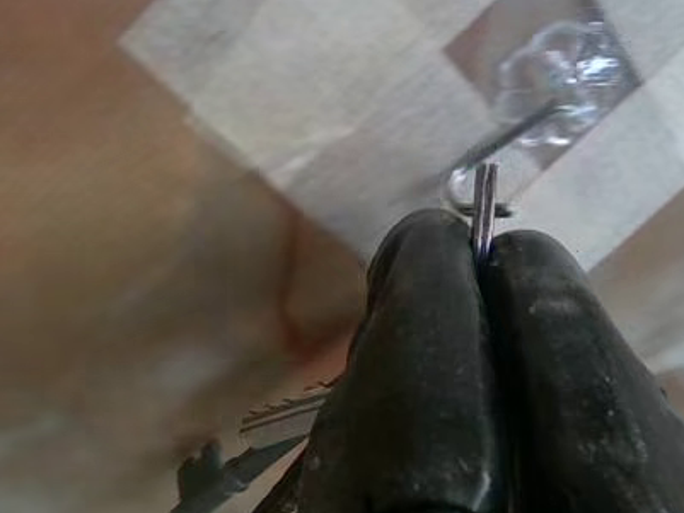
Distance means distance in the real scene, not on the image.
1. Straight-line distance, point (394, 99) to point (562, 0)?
3.1 cm.
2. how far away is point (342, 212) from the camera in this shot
11.6 cm.
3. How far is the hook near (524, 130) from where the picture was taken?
11.6 cm.
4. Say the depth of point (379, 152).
11.1 cm.
